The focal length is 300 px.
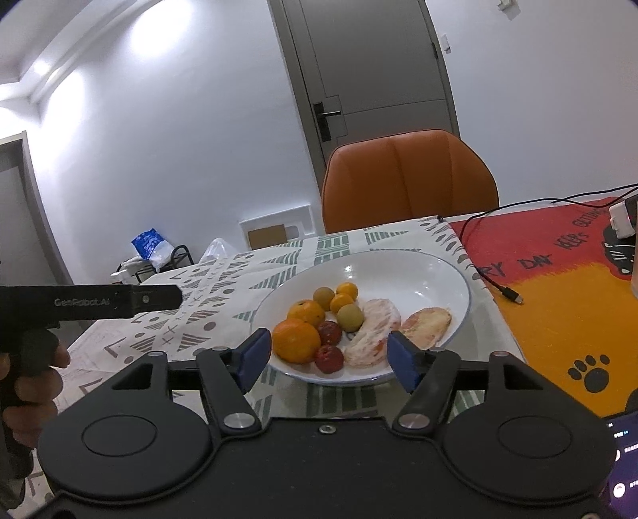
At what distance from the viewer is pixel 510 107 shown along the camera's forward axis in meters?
0.877

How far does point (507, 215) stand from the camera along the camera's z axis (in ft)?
1.539

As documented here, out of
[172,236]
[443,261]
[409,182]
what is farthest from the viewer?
[172,236]

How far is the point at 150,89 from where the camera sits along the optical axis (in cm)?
149.6

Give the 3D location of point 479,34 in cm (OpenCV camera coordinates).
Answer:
(63.0, -95.0, 83.8)

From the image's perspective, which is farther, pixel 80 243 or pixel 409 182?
pixel 80 243

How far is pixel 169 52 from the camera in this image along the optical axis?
4.544 feet

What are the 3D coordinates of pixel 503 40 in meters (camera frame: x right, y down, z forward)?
(0.635, -0.809, 0.702)

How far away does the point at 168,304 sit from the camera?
0.185 metres

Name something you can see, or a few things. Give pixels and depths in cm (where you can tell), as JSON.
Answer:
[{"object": "red-and-orange mat", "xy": [558, 271], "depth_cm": 28.3}, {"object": "white plate", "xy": [430, 275], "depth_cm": 29.8}, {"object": "black cable", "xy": [498, 285]}, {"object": "larger orange", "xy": [297, 341], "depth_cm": 24.4}]

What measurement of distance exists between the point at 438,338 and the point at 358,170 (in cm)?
61.6

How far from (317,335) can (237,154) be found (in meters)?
1.686

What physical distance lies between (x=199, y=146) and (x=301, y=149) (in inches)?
26.45

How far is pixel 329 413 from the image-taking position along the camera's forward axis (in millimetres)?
206

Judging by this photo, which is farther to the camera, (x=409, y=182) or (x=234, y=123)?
(x=234, y=123)

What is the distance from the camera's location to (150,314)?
437mm

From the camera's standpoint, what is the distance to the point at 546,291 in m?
0.262

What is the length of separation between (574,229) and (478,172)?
0.380m
